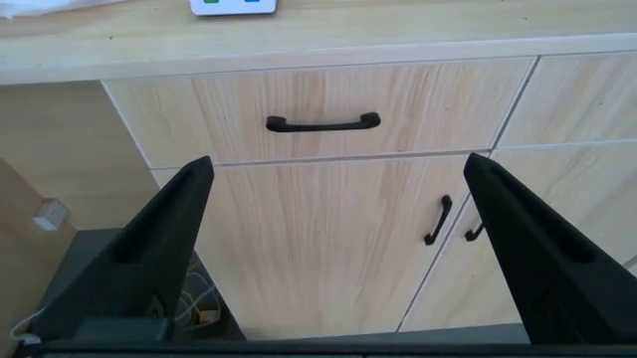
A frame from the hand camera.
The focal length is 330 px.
**Question:** What length does the drawer at pixel [195, 115] have?
**Answer:** 45.0 centimetres

